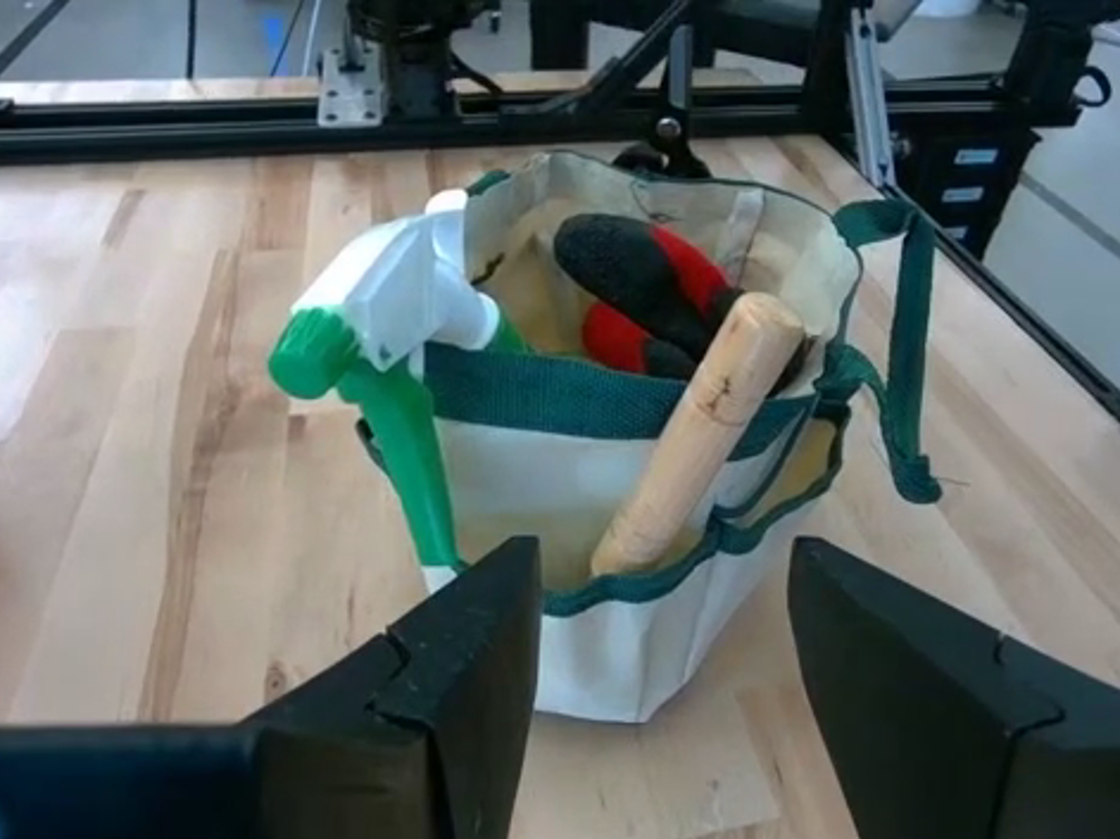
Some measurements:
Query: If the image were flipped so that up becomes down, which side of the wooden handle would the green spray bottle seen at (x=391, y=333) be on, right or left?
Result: left
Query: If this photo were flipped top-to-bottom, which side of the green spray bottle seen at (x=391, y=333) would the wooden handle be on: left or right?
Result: right
